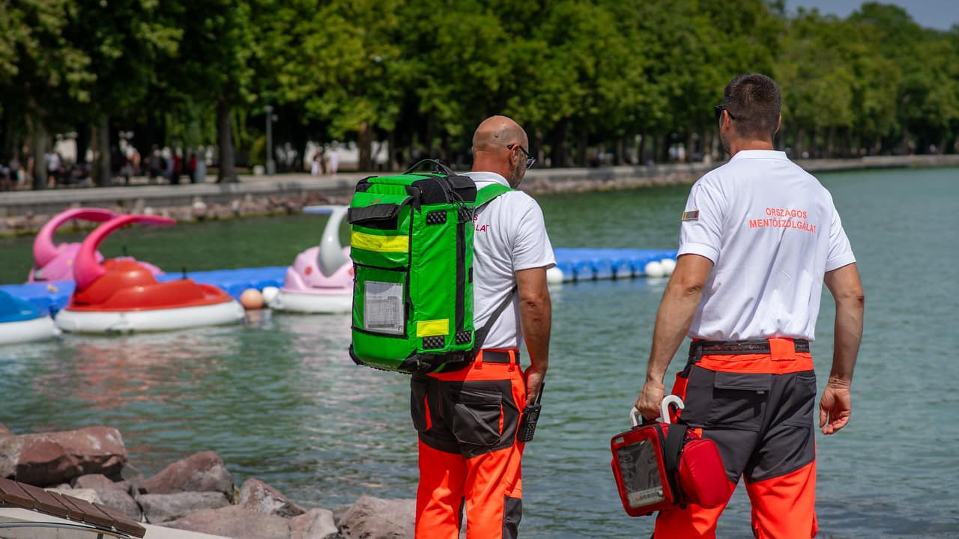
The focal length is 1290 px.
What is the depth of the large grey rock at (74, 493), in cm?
803.5
